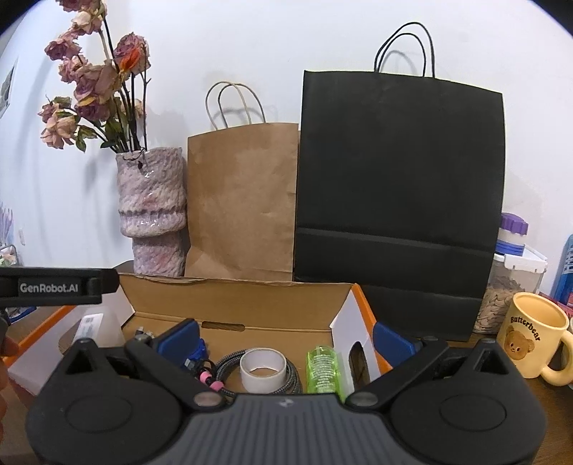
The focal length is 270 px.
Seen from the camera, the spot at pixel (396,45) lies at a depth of 0.292 m.
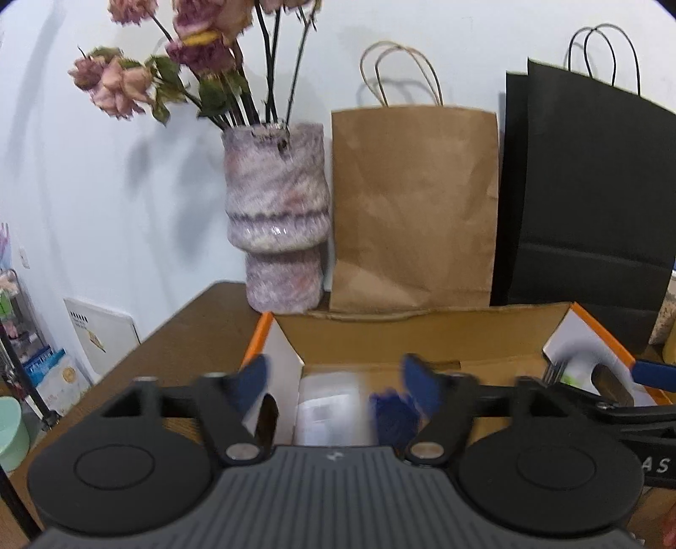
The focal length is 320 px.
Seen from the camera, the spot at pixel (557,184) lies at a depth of 0.256 m.
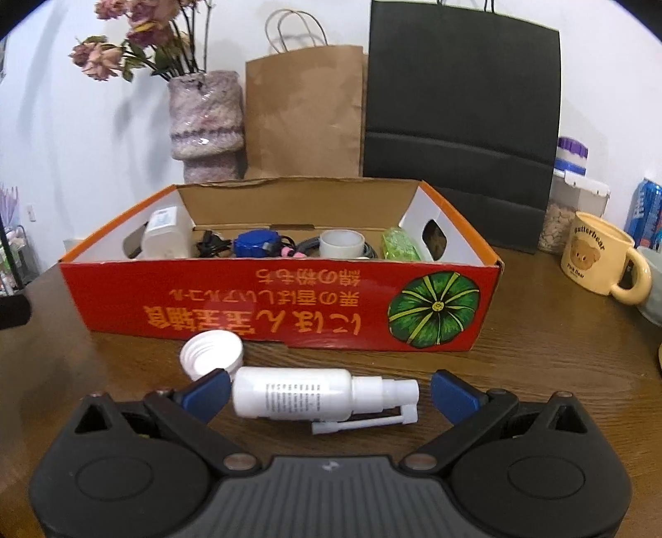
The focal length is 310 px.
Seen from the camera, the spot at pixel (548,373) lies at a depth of 0.183 m.
